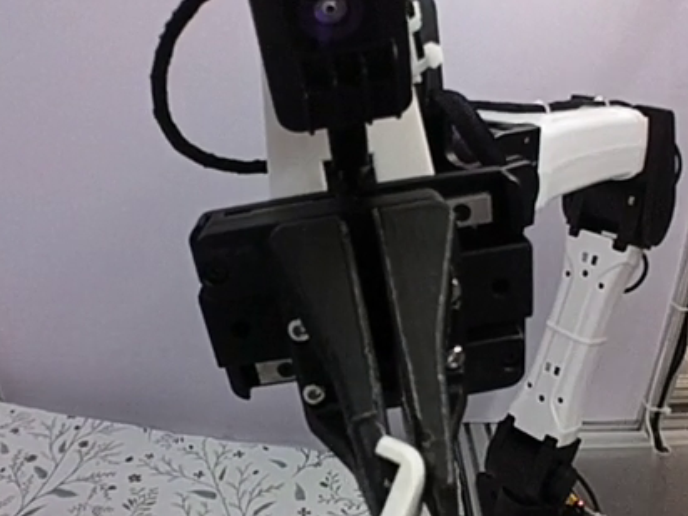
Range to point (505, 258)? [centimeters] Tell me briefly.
Point (505, 258) is at a depth of 16.6 centimetres.
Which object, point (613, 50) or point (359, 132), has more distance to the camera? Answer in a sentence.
Between point (613, 50) and point (359, 132), the one lying at greater depth is point (613, 50).
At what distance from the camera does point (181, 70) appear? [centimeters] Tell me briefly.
The scene depth at point (181, 70) is 63.8 centimetres.
